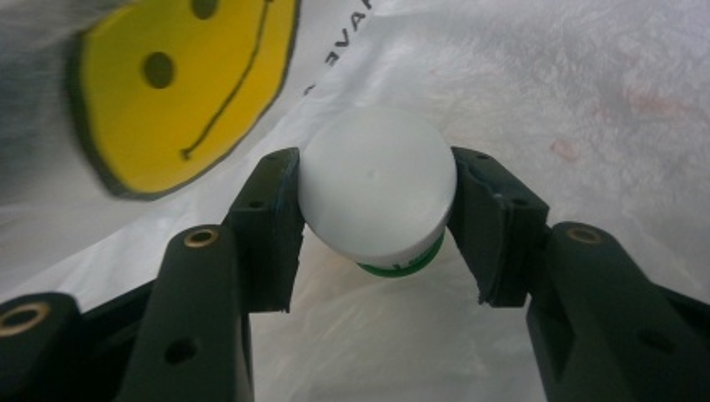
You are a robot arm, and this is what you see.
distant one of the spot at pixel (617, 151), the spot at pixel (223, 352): spot at pixel (617, 151)
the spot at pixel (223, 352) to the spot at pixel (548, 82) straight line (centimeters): 20.9
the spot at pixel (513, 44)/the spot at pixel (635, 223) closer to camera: spot at pixel (635, 223)
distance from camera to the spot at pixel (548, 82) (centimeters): 19.6
